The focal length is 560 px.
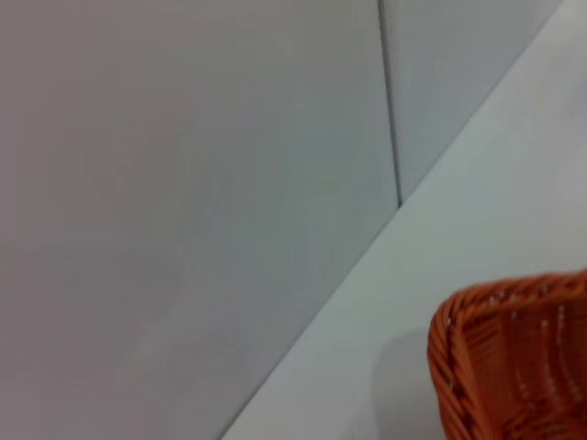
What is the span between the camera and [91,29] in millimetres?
178

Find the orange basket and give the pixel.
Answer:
[514, 358]

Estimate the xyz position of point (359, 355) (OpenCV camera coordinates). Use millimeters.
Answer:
(48, 88, 372)

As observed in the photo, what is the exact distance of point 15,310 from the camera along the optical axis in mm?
193

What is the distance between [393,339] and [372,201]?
9.8 centimetres

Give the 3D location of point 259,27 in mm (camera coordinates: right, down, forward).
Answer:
(-12, -83, 237)

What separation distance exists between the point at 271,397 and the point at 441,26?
269mm

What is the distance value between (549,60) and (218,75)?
411 millimetres

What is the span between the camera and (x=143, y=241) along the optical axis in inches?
9.02

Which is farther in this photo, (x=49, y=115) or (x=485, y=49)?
(x=485, y=49)

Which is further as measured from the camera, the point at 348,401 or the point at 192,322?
the point at 348,401

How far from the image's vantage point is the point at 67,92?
0.18 meters

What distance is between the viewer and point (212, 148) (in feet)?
0.79

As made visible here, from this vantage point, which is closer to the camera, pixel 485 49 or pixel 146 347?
pixel 146 347

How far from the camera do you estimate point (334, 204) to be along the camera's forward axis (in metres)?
0.35

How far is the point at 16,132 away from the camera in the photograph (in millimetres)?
170

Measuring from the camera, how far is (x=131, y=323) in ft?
0.80

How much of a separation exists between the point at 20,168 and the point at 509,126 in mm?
412
